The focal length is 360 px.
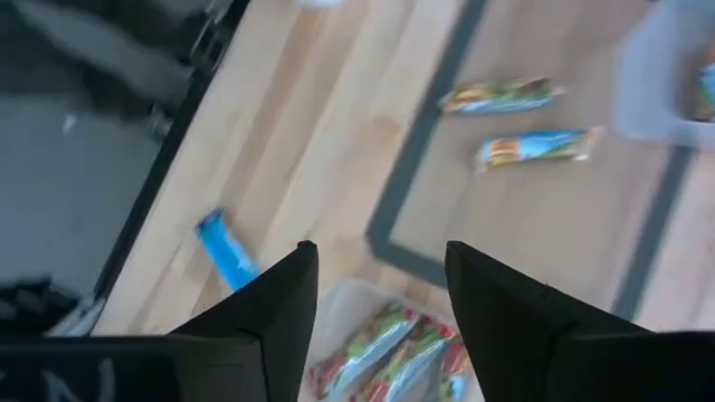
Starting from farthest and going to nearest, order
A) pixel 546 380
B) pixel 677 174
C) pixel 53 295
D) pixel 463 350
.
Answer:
pixel 53 295, pixel 677 174, pixel 463 350, pixel 546 380

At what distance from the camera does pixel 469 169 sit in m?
0.407

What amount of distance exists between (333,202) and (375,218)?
51mm

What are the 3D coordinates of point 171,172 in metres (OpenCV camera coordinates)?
(-0.216, -0.030, 0.424)

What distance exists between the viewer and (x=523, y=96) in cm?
39.1

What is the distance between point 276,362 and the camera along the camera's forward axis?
2.59 inches

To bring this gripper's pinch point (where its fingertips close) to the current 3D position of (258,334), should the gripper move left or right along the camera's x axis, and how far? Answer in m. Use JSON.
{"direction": "left", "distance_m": 0.026}

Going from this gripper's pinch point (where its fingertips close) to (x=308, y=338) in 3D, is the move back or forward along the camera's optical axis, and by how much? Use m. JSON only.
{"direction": "back", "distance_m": 0.017}

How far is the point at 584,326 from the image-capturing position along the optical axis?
0.059 m

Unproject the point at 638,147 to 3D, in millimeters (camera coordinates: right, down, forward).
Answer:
(313, -56, 398)

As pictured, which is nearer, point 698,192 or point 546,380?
point 546,380

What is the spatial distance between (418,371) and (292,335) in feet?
1.101

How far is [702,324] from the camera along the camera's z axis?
37.5 cm

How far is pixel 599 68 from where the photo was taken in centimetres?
41.1

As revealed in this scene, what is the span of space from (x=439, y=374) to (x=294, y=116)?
1.052 feet

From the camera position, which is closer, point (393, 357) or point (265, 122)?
point (393, 357)

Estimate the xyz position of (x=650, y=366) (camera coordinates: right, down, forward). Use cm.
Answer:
(3.5, 2.0, 4.2)

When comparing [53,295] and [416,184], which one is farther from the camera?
[53,295]

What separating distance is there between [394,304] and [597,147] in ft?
0.929

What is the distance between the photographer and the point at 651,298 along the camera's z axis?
0.381m

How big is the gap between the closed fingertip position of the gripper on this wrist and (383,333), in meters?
0.282

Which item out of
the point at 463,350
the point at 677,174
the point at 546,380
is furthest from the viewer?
the point at 677,174

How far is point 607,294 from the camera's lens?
0.384 meters

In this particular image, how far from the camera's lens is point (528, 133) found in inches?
16.03

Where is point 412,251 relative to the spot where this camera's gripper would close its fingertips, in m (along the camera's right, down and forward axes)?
(0.052, 0.040, 0.291)

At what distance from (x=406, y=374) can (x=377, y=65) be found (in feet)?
1.114

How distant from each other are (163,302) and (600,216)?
1.620ft
